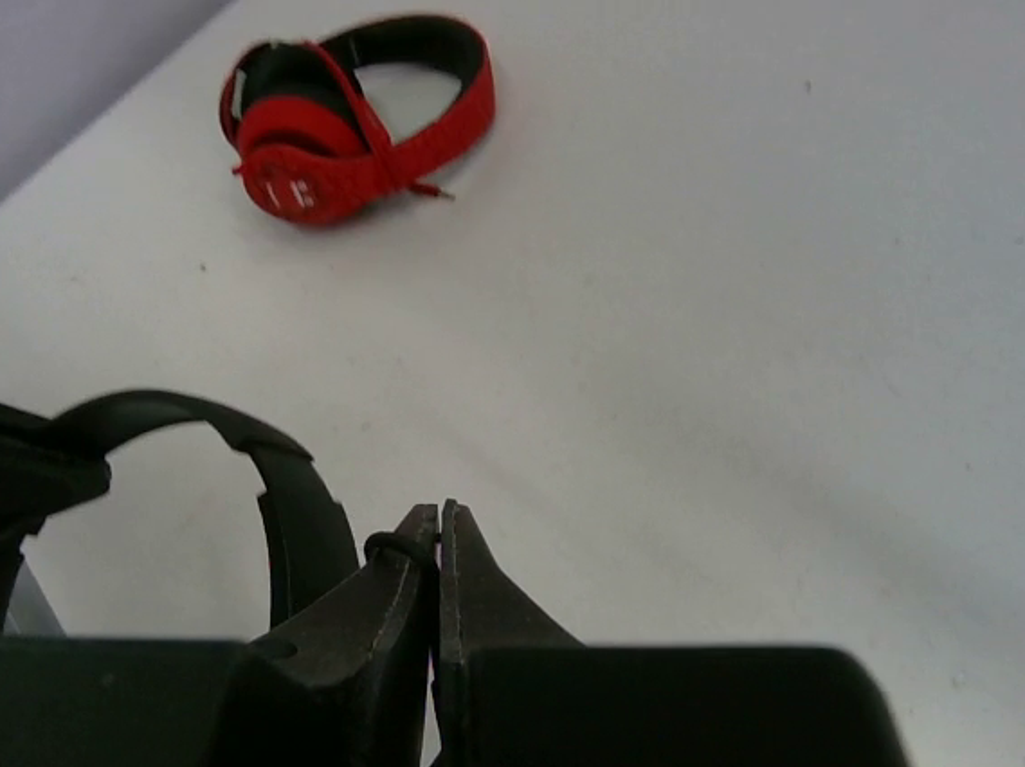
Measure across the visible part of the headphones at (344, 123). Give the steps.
Physical size ≈ 16.8 cm
Opposite edges: (234, 145), (494, 94)
Size in the image = √((494 - 234)² + (145 - 94)²) = 265 px
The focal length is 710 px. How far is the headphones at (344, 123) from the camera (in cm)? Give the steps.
Depth = focal length × physical size / size in the image = 710 × 16.8 / 265 = 45.0 cm
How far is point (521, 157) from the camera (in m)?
0.459
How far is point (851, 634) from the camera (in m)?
0.289
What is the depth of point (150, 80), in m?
0.635
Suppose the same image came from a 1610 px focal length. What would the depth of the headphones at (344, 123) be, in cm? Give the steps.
Depth = focal length × physical size / size in the image = 1610 × 16.8 / 265 = 102.1 cm
